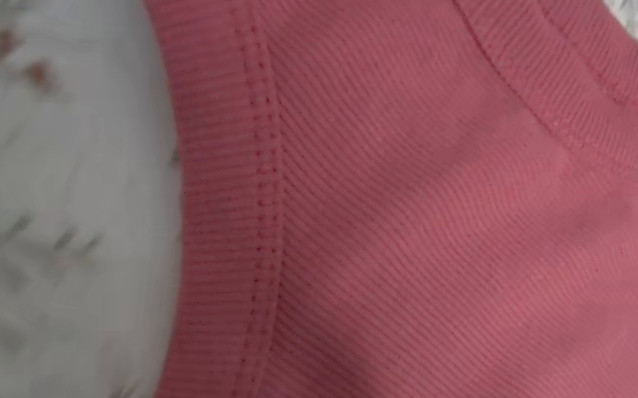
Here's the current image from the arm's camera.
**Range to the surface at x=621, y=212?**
0.137 m.

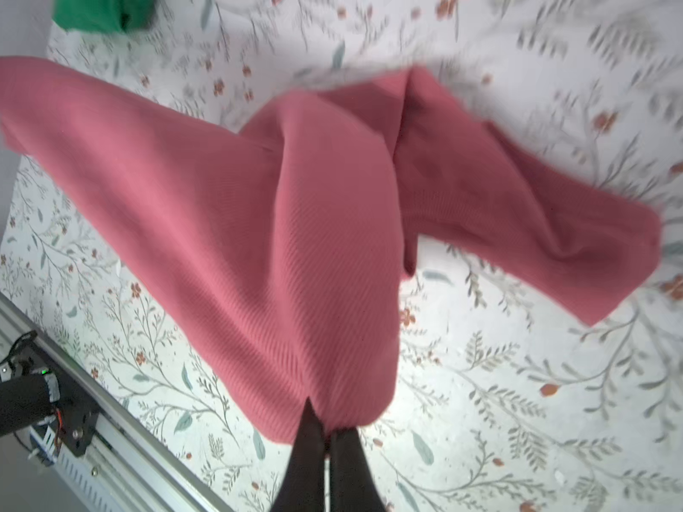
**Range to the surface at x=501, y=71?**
0.217 m.

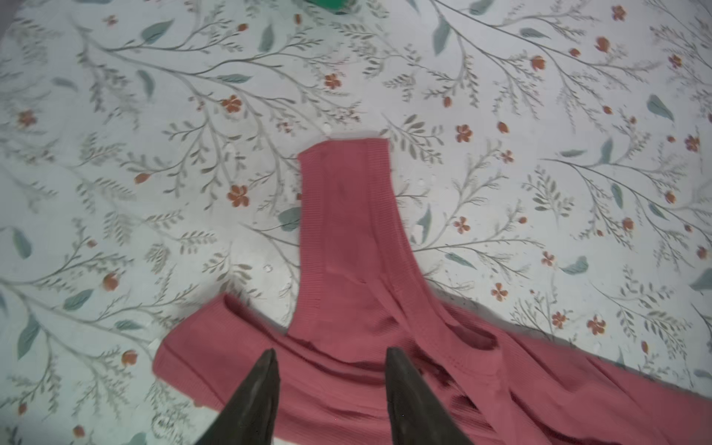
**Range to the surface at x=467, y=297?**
0.215 m.

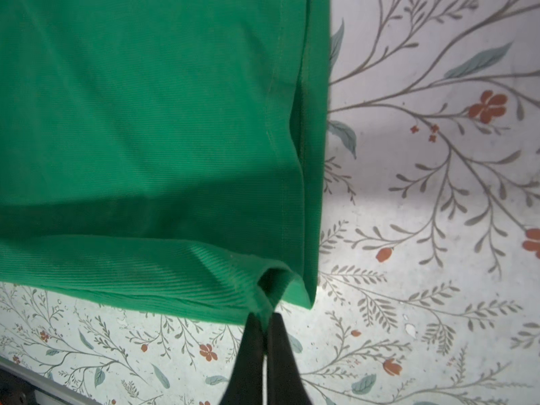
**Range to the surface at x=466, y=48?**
0.119 m.

